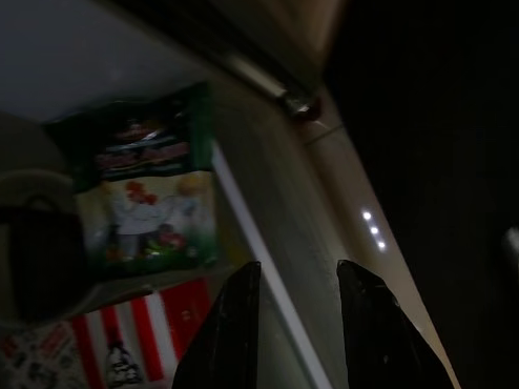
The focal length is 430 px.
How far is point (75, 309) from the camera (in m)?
0.370
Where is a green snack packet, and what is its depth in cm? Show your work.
Pixel: (138, 156)
Opposite edges: (125, 101), (161, 272)
Apparent span = sqrt((161 - 125)^2 + (272 - 101)^2) = 175 px
True span: about 15.1 cm
Distance = focal length * true span / apparent span = 430 * 15.1 / 175 = 37.1 cm
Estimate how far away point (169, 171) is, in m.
0.368
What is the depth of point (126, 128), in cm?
37.0
